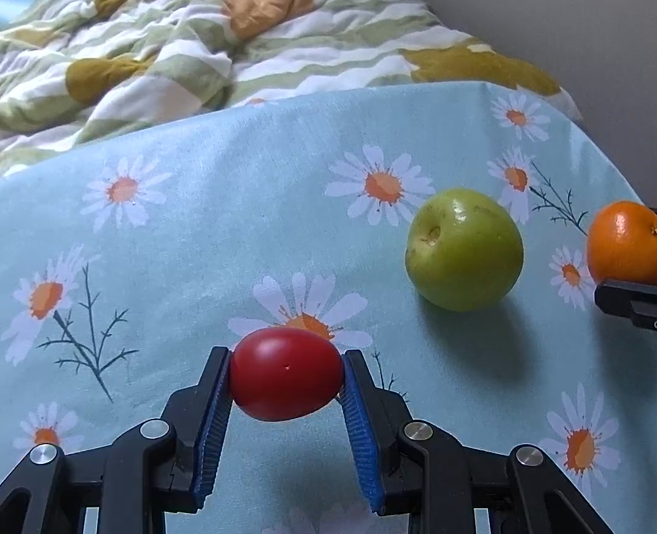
distance from camera to point (420,193)?
(A) 13 in
(B) 8 in
(C) 21 in
Answer:
B
Point (340,80) is how far from the camera?
(A) 205 in
(B) 20 in
(C) 94 in
(D) 43 in
Answer:
B
is point (276,212) behind point (119,75) depth-wise
(A) No
(B) Yes
Answer:
A
camera to point (323,211) distance pls
(A) 30 in
(B) 8 in
(C) 15 in
(D) 4 in
Answer:
B
How far from the camera would you say point (598,200) is?
(A) 15 in
(B) 9 in
(C) 3 in
(D) 5 in
Answer:
B
What distance is point (540,422) from the camera at?
(A) 9 in
(B) 4 in
(C) 6 in
Answer:
C
How far would I have to move to get from point (119,75) to point (276,212) in a straight line?
(A) 30 in
(B) 19 in
Answer:
B
Find the distance between point (323,211) and point (598,200).
(A) 18 in
(B) 12 in
(C) 5 in
(D) 8 in
Answer:
D
